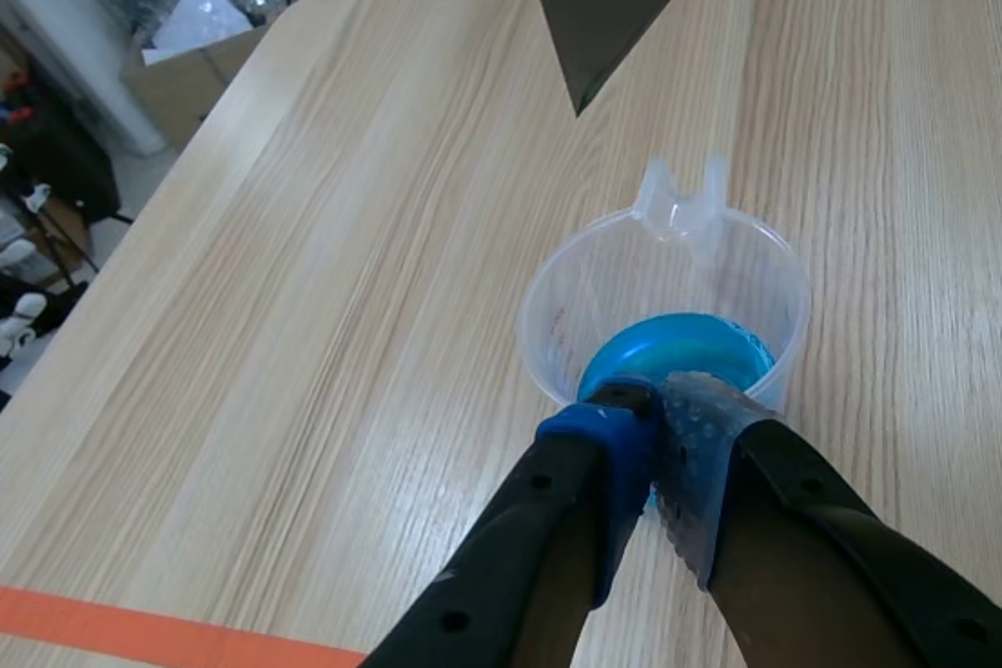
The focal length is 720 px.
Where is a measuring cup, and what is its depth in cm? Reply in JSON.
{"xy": [676, 255], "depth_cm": 26.6}
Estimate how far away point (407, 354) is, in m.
0.359
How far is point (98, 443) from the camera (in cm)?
37.3
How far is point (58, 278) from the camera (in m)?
1.713
